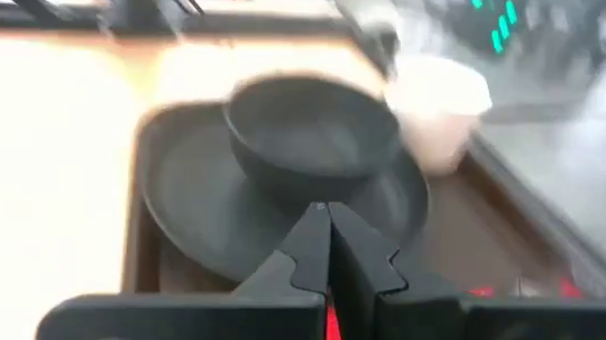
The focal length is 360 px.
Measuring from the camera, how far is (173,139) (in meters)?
0.34

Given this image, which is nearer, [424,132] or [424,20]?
[424,132]

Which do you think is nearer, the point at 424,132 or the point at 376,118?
the point at 376,118

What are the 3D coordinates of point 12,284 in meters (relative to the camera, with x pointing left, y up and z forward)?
(0.198, -0.078, 0.240)

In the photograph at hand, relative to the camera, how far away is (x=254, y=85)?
339mm

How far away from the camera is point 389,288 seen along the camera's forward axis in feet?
0.20

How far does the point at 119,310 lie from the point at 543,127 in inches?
107.34

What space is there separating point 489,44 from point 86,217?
11.042 feet

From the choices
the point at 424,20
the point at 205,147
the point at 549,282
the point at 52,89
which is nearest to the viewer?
the point at 549,282

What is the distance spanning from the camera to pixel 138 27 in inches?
22.01

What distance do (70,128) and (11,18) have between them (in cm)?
29.4

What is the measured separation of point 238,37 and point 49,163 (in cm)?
36.7

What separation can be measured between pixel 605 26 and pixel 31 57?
11.798 feet

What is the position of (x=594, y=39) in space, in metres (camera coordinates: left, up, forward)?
(-2.231, 0.999, 2.820)

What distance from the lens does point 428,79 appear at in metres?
0.36

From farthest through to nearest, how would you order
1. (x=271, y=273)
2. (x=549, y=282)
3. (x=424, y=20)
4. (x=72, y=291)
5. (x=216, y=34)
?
(x=424, y=20), (x=216, y=34), (x=549, y=282), (x=72, y=291), (x=271, y=273)

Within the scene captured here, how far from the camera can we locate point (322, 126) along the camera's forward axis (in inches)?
14.10

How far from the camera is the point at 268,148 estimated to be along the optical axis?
344 mm

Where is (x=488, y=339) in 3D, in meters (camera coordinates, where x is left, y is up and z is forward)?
(-0.018, -0.016, 0.035)

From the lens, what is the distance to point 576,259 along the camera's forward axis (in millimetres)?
299

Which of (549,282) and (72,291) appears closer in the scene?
(72,291)

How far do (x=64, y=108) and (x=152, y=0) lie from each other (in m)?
0.26

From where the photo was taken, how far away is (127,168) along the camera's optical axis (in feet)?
1.10
